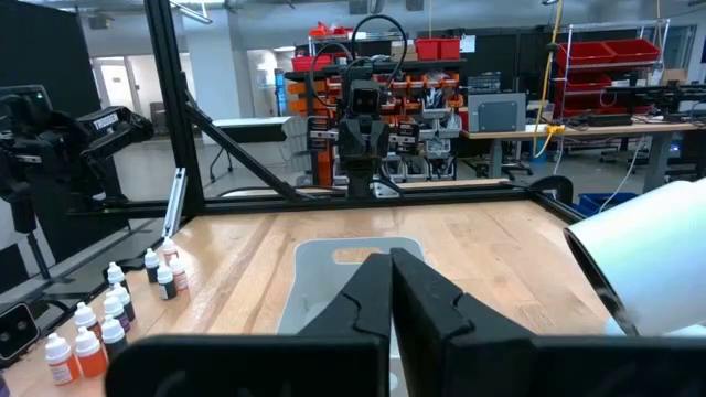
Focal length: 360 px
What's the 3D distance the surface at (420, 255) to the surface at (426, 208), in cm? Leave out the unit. 37.9
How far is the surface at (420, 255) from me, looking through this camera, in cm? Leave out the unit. 37.1
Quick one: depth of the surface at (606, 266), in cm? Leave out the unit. 27.4
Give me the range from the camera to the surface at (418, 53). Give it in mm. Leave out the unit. 2200
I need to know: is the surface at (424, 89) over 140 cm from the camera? yes
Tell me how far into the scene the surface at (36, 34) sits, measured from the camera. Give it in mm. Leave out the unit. 2159
